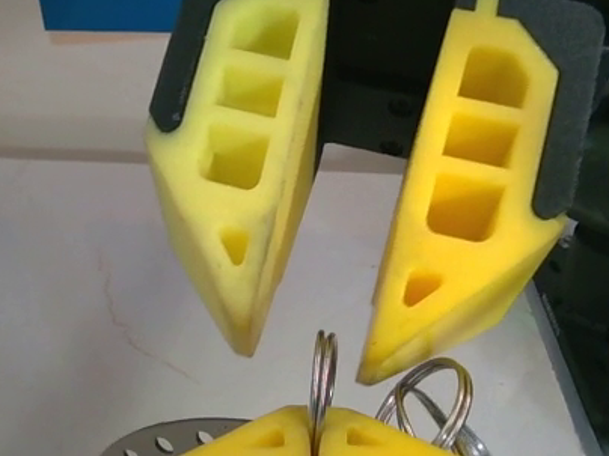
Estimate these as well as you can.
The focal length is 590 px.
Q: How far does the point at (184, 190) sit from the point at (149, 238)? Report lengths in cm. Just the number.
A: 42.8
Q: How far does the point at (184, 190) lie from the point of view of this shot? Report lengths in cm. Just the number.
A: 9.4
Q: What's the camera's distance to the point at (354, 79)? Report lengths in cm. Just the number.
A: 14.4
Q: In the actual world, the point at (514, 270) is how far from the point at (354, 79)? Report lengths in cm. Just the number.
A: 7.1
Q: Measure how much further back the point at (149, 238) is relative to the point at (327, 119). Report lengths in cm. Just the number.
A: 35.2
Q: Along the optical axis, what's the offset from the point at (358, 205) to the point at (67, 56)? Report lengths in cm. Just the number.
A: 12.2
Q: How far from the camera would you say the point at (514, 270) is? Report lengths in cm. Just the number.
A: 9.1
